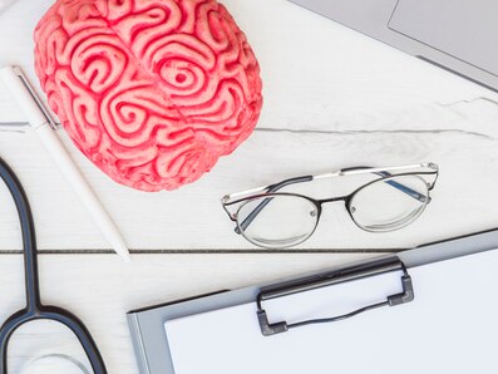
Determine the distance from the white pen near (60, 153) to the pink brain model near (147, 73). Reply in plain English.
About 11.5 centimetres, straight-line.
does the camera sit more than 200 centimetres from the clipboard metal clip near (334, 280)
No
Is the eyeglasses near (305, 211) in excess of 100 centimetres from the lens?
No
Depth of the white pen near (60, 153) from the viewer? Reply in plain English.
I'd say 75.6 centimetres.
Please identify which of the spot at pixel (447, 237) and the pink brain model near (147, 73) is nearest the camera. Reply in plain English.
The pink brain model near (147, 73) is closer.
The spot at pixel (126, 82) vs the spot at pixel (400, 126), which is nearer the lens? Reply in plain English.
The spot at pixel (126, 82) is nearer the lens.
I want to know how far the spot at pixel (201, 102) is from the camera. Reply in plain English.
Roughly 67.2 centimetres from the viewpoint.
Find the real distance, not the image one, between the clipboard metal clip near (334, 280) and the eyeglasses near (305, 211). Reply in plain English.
About 4.8 centimetres apart.
